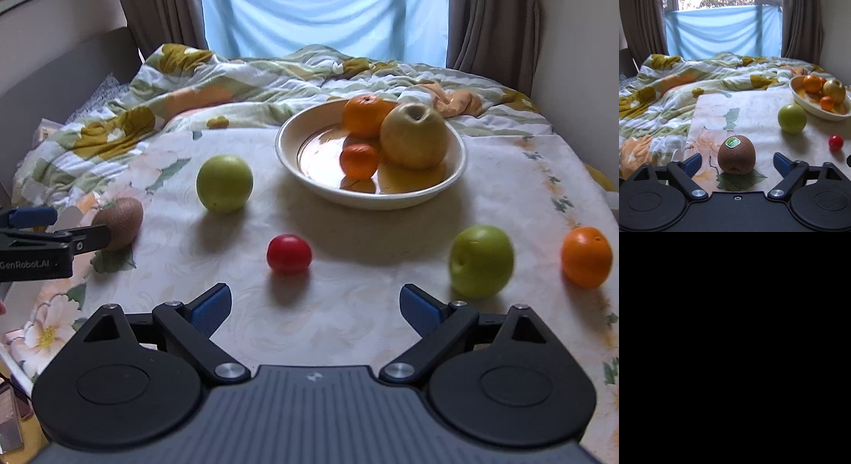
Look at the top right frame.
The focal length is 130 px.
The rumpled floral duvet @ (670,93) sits 0.688 m from the camera.
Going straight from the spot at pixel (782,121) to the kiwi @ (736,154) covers 0.104 m.
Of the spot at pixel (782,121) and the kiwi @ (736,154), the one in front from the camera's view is the kiwi @ (736,154).
